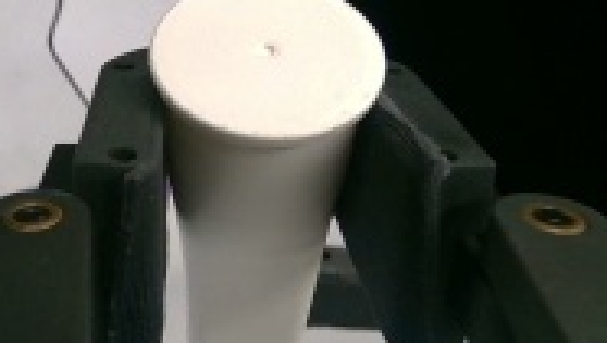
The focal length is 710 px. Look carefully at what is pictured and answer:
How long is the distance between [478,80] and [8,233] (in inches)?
37.82

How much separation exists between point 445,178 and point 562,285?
1.8cm

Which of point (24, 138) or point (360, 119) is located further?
point (24, 138)

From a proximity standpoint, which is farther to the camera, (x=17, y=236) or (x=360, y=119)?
(x=360, y=119)

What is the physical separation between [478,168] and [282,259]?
39 millimetres

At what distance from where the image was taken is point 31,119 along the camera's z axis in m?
0.289

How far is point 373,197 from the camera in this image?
9.6cm

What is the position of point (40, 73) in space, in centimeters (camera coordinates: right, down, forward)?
(-7.8, -2.9, 20.0)

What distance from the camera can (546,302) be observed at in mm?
65

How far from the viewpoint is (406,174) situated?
86 millimetres

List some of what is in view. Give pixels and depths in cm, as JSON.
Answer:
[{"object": "white tube", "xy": [256, 204], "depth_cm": 9.7}]

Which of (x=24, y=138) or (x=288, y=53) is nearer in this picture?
(x=288, y=53)

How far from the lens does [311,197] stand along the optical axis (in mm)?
99

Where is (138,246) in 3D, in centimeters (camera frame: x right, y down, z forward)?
(-1.9, 0.9, 8.0)

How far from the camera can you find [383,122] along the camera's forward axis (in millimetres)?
92

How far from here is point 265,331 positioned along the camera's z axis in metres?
0.135

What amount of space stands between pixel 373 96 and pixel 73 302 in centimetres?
4.8

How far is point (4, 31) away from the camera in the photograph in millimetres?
193
